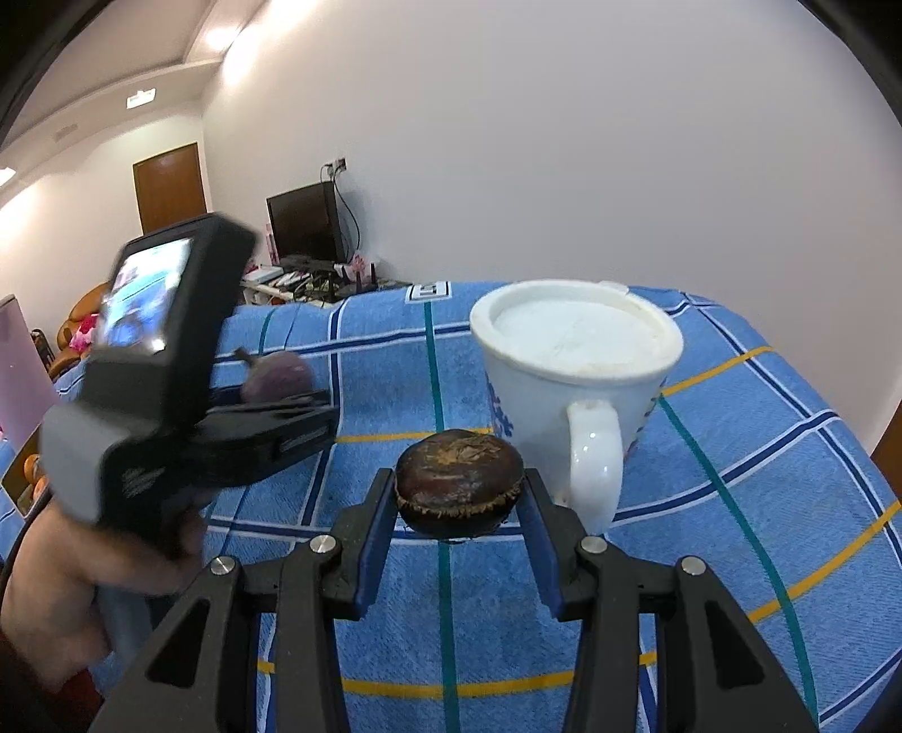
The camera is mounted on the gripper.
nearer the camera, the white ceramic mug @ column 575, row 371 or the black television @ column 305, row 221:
The white ceramic mug
